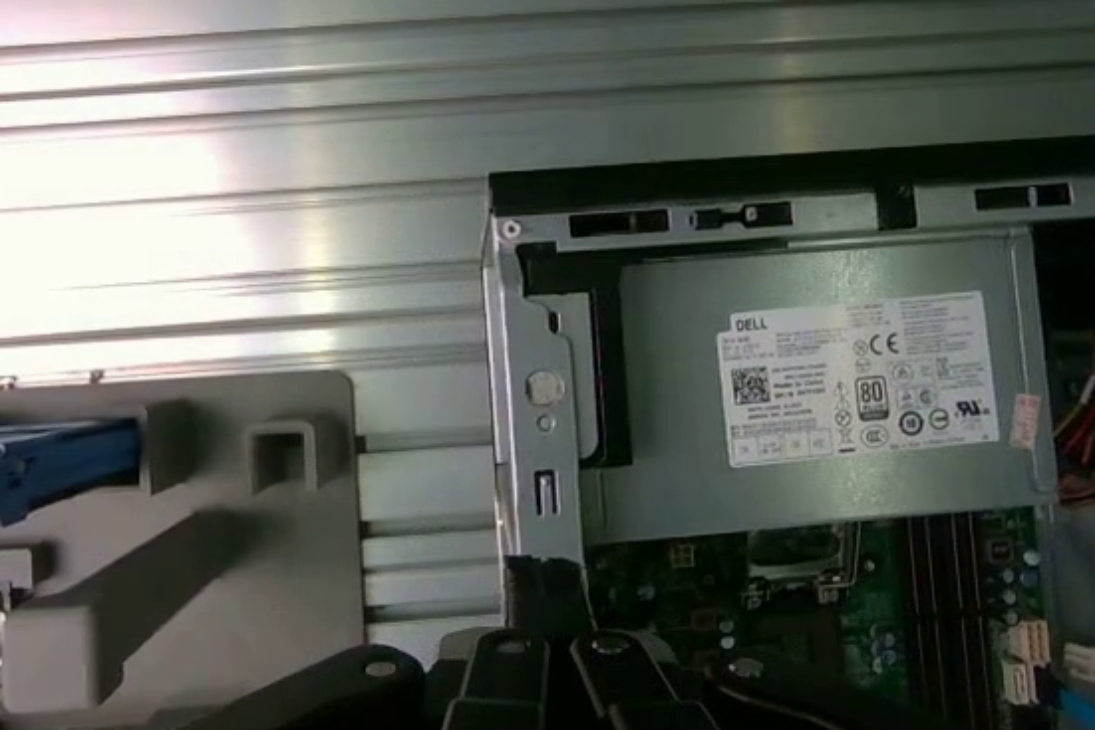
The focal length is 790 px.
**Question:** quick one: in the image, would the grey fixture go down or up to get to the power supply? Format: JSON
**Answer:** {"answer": "up"}

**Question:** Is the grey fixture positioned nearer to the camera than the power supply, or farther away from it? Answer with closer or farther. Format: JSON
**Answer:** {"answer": "farther"}

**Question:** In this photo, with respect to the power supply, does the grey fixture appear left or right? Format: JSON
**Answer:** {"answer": "left"}

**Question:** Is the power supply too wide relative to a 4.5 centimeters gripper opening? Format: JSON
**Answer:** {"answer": true}

